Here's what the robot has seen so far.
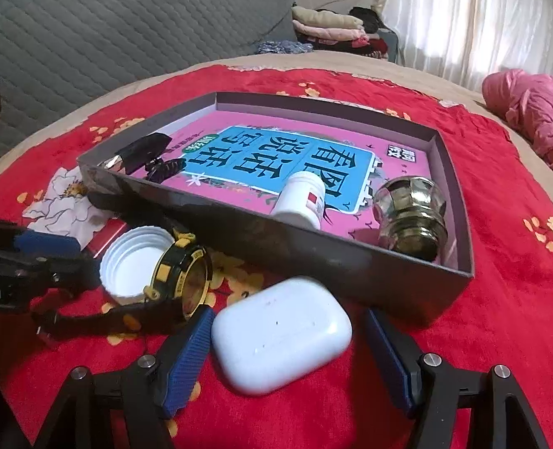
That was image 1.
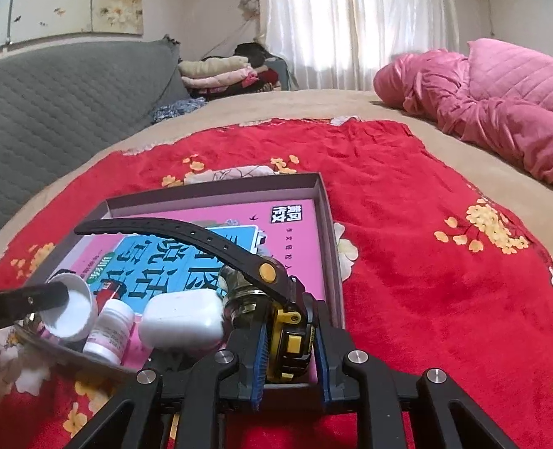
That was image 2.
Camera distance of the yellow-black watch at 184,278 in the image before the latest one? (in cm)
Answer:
around 10.2cm
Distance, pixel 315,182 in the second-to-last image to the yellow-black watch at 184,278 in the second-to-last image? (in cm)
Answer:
around 8.8cm
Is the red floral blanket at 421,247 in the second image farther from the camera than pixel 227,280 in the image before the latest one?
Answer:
yep
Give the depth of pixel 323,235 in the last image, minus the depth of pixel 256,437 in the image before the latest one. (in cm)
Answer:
13.8cm
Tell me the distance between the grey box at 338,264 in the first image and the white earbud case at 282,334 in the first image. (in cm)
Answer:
around 3.9cm
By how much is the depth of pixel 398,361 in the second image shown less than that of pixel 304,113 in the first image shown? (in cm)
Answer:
17.7cm
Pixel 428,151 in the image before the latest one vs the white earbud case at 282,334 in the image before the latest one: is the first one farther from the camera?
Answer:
yep
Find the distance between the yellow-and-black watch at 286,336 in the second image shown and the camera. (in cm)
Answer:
around 9.4cm
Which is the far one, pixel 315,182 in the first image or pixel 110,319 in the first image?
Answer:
pixel 315,182 in the first image
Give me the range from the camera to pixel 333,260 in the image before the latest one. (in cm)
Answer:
around 10.8cm
